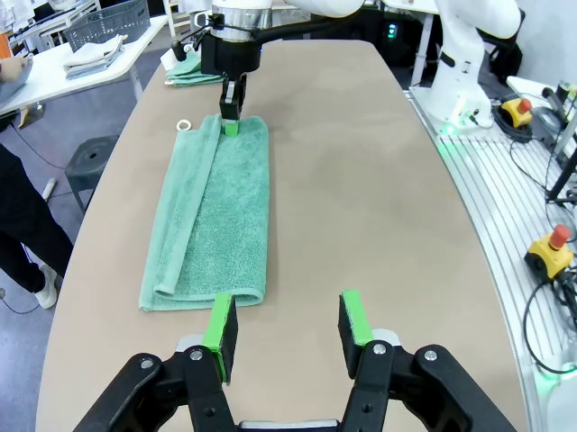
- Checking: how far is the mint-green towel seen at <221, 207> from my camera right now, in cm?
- 46.0 cm
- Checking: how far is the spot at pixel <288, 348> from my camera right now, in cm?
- 33.9 cm
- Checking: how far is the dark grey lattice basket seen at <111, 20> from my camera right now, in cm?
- 86.6 cm
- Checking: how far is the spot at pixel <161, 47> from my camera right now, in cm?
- 301.4 cm
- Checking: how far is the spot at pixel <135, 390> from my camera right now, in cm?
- 8.2 cm
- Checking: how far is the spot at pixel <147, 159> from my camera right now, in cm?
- 53.6 cm
